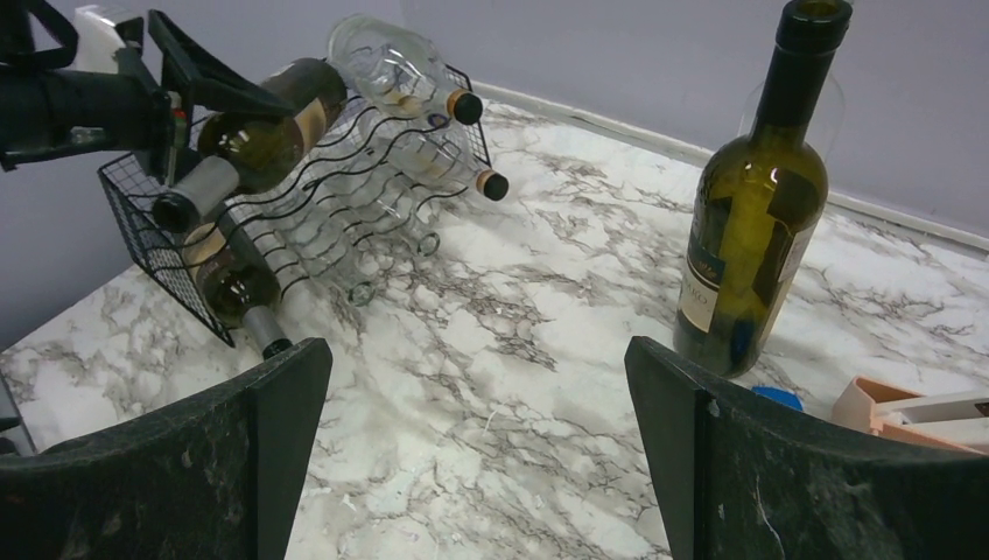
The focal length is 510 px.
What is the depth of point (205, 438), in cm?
8.5
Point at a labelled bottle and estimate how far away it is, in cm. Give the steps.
Pixel: (386, 57)
Edge pixels: (389, 113), (421, 37)
Span in pixels = sqrt((421 - 389)**2 + (113 - 37)**2) = 82 px
True span ~ 9.1 cm
Distance from the camera = focal length * true span / span in pixels = 510 * 9.1 / 82 = 56.6 cm
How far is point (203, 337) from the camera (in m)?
0.56
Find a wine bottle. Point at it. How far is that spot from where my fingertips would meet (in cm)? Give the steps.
Where the fingertips would meet: pixel (479, 347), depth ~ 14.9 cm
Wine bottle: pixel (760, 198), depth ~ 29.8 cm
Ahead = object depth - fingertip depth = 29.8 - 14.9 = 14.9 cm
Right of the fingertips ~ 16.2 cm
Down from the fingertips ~ -6.9 cm
Total distance = sqrt(ahead**2 + right**2 + down**2) = sqrt(14.9**2 + 16.2**2 + (-6.9)**2) = 23.1 cm
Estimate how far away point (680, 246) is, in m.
0.54
